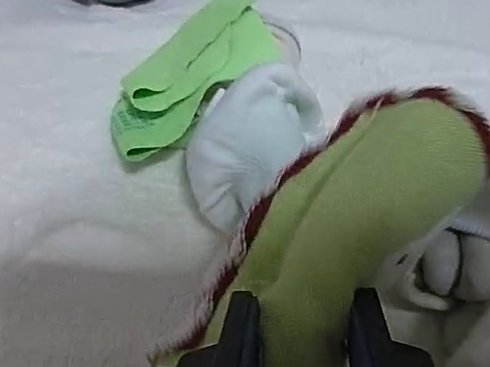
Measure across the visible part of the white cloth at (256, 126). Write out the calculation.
Actual size ≈ 5.9 cm
Edge pixels: (193, 197), (300, 79)
Size in the image = √((300 - 193)² + (197 - 79)²) = 159 px
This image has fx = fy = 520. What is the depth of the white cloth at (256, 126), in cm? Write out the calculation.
Distance = focal length × actual size / size in the image = 520 × 5.9 / 159 = 19.3 cm
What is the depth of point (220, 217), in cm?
19.6
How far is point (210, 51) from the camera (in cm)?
22.9
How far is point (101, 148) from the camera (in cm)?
23.3
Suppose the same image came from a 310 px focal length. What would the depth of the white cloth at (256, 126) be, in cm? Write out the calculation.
Distance = focal length × actual size / size in the image = 310 × 5.9 / 159 = 11.5 cm
